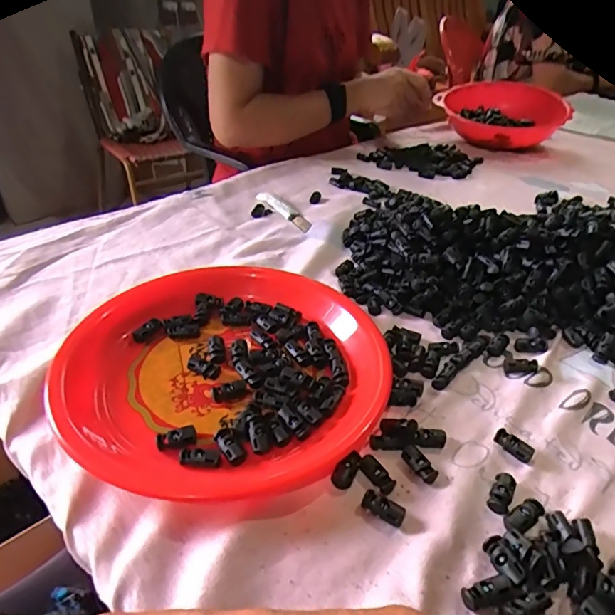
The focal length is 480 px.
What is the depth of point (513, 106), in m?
0.934
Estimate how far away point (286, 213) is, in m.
0.648
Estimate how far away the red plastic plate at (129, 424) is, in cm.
38.9
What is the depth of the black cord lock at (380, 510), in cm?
30.5
